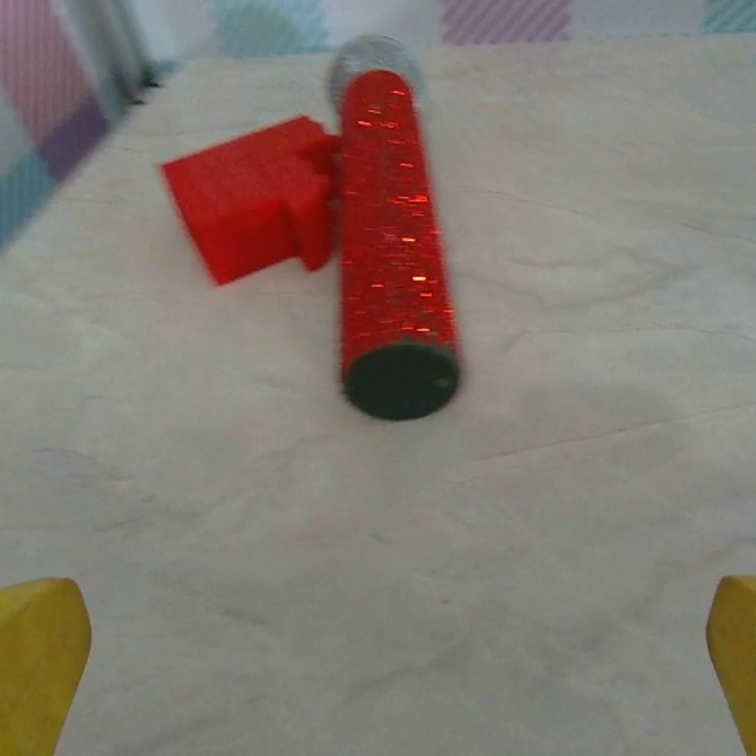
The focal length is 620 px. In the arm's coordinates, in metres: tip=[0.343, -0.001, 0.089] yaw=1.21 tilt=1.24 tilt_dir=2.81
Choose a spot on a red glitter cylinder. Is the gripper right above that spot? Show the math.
Red glitter cylinder: at (397, 237)
Where the gripper would land: (422, 747)
Gap right in the image ≈ -0.001 m
Gap up in the image ≈ 0.151 m
Image right, in the arm's axes = (cos(yaw), sin(yaw)) = (cos(1.21), sin(1.21)) = (0.353, 0.936)
Image up, in the arm's axes = (-sin(yaw), cos(yaw)) = (-0.936, 0.353)
Move = gap right * image right + gap up * image up = -0.001 * (0.353, 0.936) + 0.151 * (-0.936, 0.353) = (-0.142, 0.052) m
Goal = tip + move = (0.343, -0.001) + (-0.142, 0.052) = (0.201, 0.051) m
Distance to move = sqrt((-0.142)^2 + 0.052^2) = 0.151 m
Lined up (within 0.02 m)? 0.151 >= 0.02, so no
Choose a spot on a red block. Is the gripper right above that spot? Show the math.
Red block: at (246, 197)
Where the gripper would land: (422, 747)
Gap right in the image ≈ -0.064 m
Gap up in the image ≈ 0.195 m
Image right, in the arm's axes = (cos(yaw), sin(yaw)) = (cos(1.21), sin(1.21)) = (0.353, 0.936)
Image up, in the arm's axes = (-sin(yaw), cos(yaw)) = (-0.936, 0.353)
Move = gap right * image right + gap up * image up = -0.064 * (0.353, 0.936) + 0.195 * (-0.936, 0.353) = (-0.205, 0.009) m
Goal = tip + move = (0.343, -0.001) + (-0.205, 0.009) = (0.138, 0.008) m
Distance to move = sqrt((-0.205)^2 + 0.009^2) = 0.205 m
Lined up (within 0.02 m)? 0.205 >= 0.02, so no
